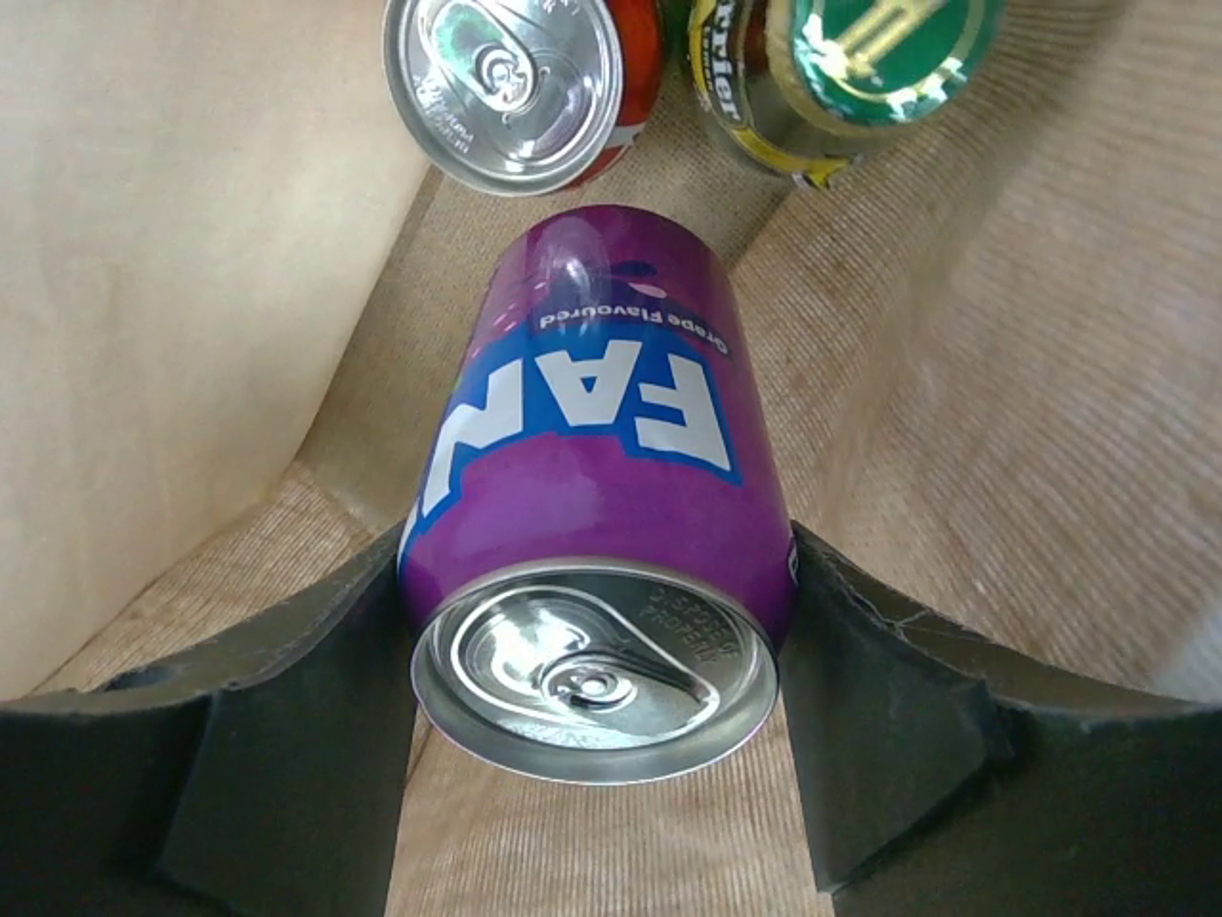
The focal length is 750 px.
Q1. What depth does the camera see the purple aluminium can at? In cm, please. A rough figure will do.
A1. ~10 cm

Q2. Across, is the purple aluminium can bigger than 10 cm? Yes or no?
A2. no

